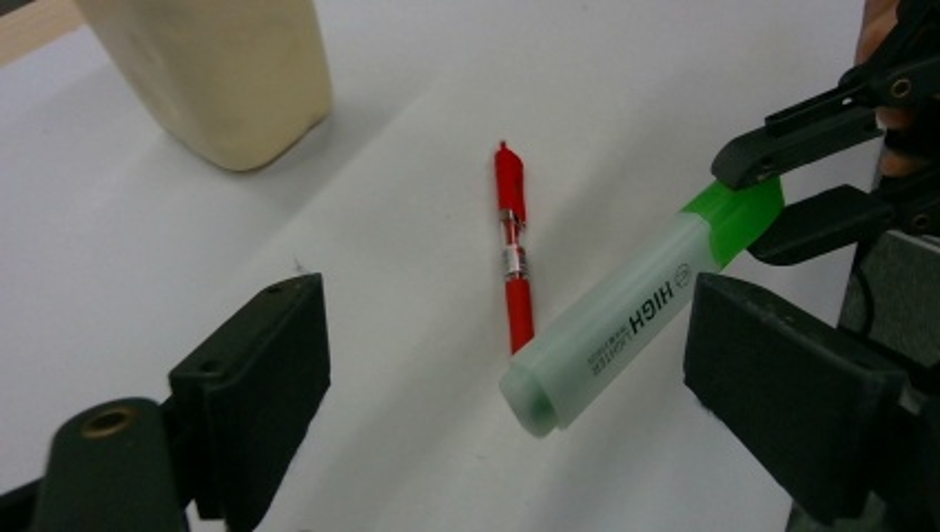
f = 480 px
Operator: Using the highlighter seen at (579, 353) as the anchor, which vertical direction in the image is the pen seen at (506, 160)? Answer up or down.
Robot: Up.
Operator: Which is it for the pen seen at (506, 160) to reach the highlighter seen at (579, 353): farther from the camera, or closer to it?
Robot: Closer.
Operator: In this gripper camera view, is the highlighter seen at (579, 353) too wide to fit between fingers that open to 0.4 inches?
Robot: Yes.
